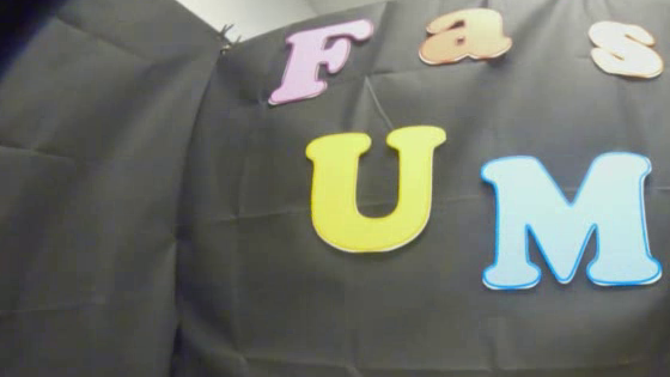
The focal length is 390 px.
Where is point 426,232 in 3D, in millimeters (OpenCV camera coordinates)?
(195, 107, 795)

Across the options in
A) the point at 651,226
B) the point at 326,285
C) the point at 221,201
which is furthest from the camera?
the point at 221,201

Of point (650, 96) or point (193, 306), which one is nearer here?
point (650, 96)

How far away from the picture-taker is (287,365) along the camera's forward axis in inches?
33.70

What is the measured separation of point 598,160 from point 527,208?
20.7 centimetres

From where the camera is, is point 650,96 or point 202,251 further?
point 202,251

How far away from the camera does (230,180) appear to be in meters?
1.113

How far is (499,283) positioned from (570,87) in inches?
22.16

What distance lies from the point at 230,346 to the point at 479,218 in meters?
0.748

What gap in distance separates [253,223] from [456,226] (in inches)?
21.16

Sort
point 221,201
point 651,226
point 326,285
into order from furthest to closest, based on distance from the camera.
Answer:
point 221,201 > point 326,285 > point 651,226

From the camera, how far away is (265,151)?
3.568ft

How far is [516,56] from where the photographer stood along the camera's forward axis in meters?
0.868

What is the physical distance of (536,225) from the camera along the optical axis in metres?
0.689

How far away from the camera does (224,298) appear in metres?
0.997

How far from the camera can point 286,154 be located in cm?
104.6

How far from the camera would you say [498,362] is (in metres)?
0.632

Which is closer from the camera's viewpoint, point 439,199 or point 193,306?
point 439,199

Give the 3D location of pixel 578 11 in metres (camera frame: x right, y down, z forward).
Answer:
(0.593, -0.648, 0.862)

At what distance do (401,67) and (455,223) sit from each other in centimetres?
51.5

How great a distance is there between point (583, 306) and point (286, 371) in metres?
0.719

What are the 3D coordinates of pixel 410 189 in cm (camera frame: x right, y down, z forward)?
(16.8, 0.3, 84.6)

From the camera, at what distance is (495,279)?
0.691 metres
